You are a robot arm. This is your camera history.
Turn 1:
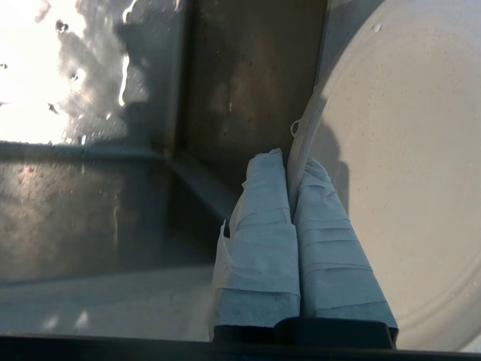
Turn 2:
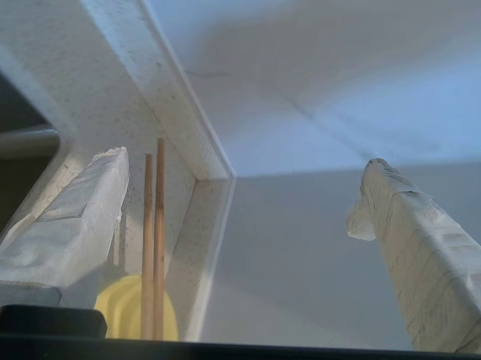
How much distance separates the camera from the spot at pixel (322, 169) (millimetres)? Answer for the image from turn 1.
114

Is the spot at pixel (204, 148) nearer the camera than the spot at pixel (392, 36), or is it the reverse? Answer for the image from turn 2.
spot at pixel (392, 36)

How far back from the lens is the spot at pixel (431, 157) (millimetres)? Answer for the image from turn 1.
159

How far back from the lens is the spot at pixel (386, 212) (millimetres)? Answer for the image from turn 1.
158

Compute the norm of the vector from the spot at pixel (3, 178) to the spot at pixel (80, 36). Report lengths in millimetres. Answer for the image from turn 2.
111

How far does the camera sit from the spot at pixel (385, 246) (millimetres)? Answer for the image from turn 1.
164

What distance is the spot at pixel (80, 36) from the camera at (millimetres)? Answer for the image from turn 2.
210

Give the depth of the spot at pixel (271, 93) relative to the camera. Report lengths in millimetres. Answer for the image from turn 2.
270

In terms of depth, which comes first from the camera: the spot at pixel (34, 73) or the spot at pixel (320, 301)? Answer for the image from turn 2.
spot at pixel (34, 73)

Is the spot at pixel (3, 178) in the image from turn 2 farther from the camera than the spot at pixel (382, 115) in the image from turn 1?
Yes

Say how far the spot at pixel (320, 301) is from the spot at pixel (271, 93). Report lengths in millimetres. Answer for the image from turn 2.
195

